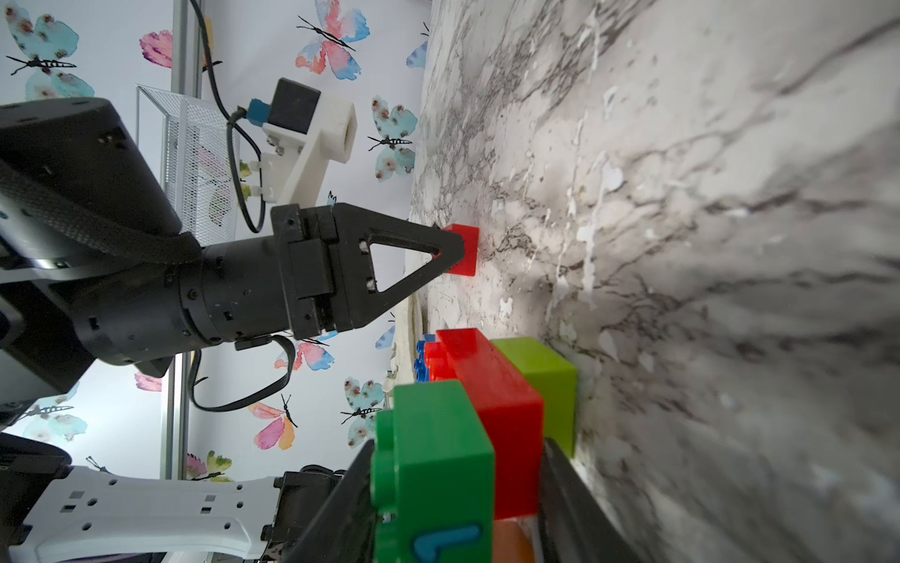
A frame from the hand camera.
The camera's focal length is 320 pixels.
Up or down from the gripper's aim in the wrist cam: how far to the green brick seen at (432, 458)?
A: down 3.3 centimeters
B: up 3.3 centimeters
B: up 3.3 centimeters
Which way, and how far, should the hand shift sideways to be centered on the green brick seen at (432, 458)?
Left 0.4 centimeters.
